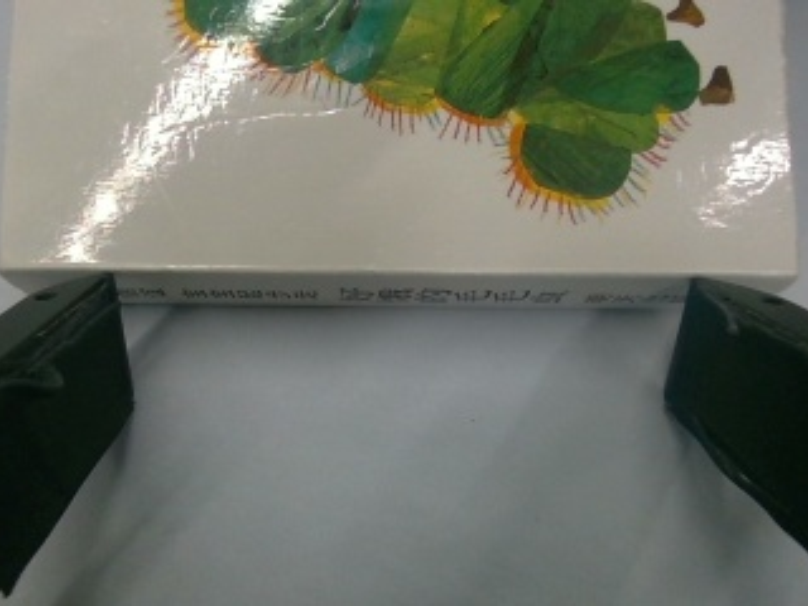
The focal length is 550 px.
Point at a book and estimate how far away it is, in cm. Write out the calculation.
Location: (397, 190)
Edges: (8, 152), (789, 152)
Size in the image = 789 - 8 = 781 px
Real size ~ 13.1 cm
Distance = focal length * real size / size in the image = 550 * 13.1 / 781 = 9.2 cm
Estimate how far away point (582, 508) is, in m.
0.092
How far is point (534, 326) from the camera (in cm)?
10.4
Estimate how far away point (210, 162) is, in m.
0.082
